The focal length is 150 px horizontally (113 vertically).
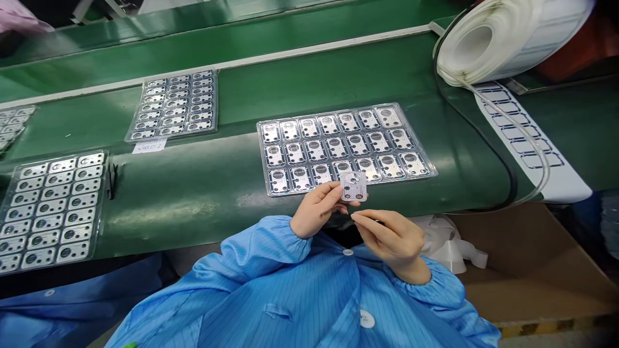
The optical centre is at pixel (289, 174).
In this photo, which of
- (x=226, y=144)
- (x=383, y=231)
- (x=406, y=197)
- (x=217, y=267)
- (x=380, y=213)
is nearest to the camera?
(x=383, y=231)

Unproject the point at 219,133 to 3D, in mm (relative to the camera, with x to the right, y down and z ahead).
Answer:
(-171, -133, 375)

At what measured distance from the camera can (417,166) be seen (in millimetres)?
296

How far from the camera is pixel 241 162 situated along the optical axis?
0.34 metres

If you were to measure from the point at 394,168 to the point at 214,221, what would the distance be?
0.38 meters

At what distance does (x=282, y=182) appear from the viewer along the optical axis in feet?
1.01

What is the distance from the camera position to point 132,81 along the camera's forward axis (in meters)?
0.47

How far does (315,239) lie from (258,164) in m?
0.25

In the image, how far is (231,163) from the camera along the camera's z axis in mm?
340

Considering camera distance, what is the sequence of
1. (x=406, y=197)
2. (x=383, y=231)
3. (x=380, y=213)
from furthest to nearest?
(x=406, y=197)
(x=380, y=213)
(x=383, y=231)

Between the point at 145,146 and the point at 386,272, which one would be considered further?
the point at 145,146

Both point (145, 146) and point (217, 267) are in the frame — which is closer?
point (217, 267)

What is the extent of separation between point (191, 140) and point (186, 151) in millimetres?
40

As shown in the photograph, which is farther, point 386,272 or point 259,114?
point 259,114

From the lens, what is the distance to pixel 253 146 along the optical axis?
35.2cm

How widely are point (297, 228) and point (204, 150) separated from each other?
30.8 centimetres

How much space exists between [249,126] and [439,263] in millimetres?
508

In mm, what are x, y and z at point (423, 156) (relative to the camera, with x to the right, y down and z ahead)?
(262, -48, 303)

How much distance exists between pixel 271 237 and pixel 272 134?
0.27 m

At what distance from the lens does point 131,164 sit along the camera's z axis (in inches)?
14.42

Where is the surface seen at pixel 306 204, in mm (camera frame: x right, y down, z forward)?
(27, 60, 242)

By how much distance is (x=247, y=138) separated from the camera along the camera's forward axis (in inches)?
14.31

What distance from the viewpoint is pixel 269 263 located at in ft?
0.79
